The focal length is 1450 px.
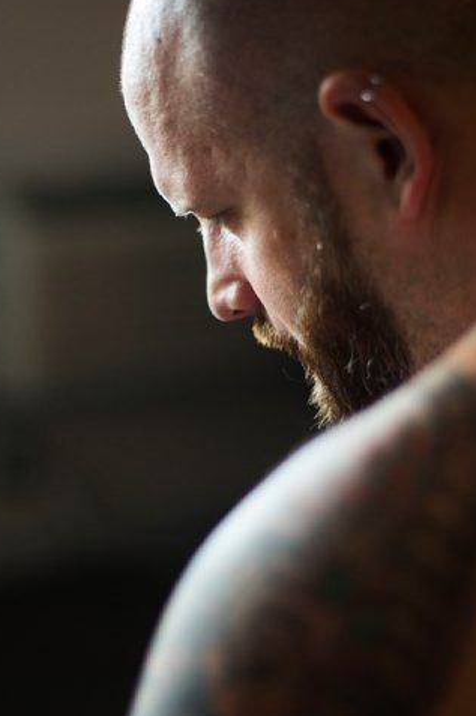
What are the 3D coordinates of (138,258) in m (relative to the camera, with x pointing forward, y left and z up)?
(3.10, 0.21, 0.21)

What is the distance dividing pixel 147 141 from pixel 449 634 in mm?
497

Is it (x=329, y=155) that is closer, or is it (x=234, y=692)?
(x=234, y=692)

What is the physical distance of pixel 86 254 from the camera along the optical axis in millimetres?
3035

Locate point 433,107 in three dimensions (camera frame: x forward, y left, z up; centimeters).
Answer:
(81, -11, 14)

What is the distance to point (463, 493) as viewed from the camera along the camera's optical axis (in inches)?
22.2

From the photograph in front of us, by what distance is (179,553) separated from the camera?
10.6ft

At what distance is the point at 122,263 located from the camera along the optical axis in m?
3.09

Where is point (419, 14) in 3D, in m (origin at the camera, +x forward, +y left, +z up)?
(0.83, -0.10, 0.20)

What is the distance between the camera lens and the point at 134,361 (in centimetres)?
316

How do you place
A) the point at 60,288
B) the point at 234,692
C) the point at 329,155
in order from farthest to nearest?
the point at 60,288
the point at 329,155
the point at 234,692

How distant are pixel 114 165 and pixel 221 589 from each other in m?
2.73

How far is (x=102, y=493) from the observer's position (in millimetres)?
3280

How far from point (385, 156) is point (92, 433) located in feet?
8.25

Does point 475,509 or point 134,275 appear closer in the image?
point 475,509

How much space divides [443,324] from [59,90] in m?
2.42

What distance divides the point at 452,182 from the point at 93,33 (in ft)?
8.11

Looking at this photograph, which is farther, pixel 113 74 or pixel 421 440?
pixel 113 74

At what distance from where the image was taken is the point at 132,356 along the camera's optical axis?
124 inches

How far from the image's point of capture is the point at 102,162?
3.22 meters

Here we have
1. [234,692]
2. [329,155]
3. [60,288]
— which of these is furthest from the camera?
[60,288]

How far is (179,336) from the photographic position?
319 centimetres

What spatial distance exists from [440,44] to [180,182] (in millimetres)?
199
